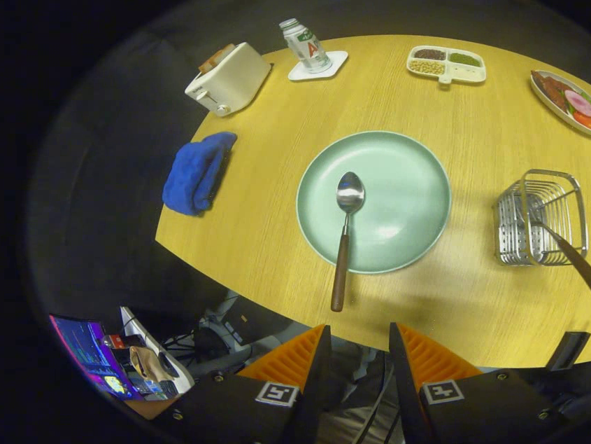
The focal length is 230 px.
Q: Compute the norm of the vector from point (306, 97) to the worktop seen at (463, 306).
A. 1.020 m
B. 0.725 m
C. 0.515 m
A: C.
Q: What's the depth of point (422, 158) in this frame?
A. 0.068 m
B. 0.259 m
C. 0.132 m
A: B.
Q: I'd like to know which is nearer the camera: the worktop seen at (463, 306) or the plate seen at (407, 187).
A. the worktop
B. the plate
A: A.
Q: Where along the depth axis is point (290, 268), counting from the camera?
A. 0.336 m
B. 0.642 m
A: A.
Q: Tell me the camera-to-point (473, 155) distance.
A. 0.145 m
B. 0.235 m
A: B.
